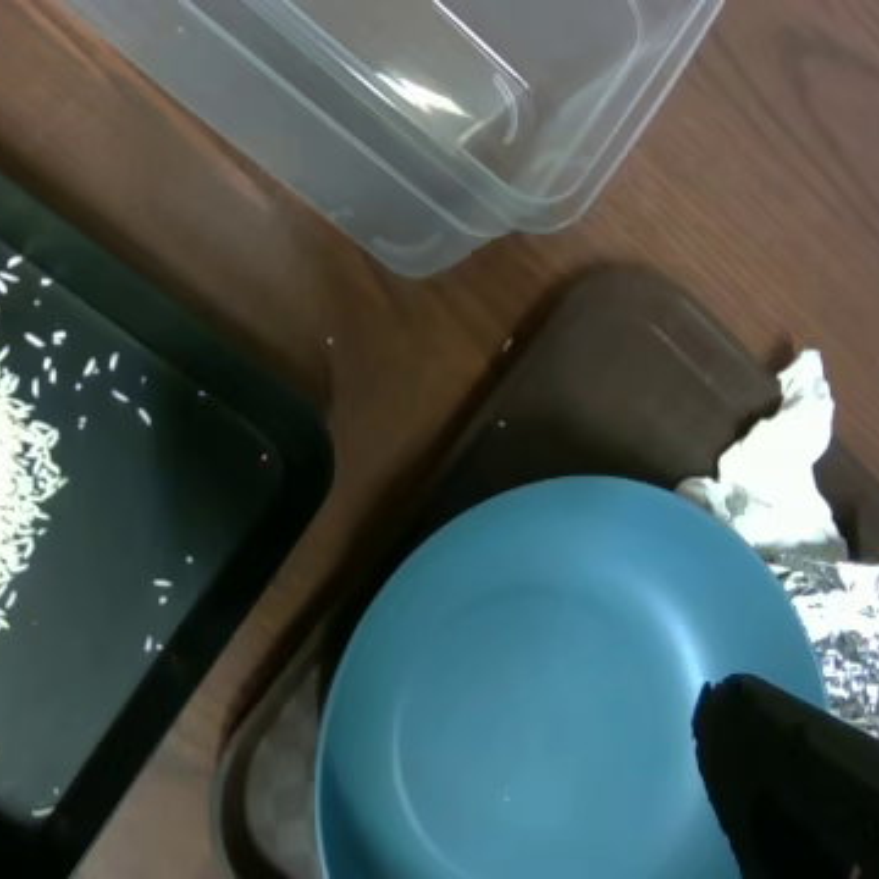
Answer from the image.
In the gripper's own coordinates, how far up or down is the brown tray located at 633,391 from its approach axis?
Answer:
down by 6.2 cm
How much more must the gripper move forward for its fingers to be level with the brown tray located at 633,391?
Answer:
~25.1 cm
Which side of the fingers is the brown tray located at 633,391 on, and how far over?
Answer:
right by 13.7 cm
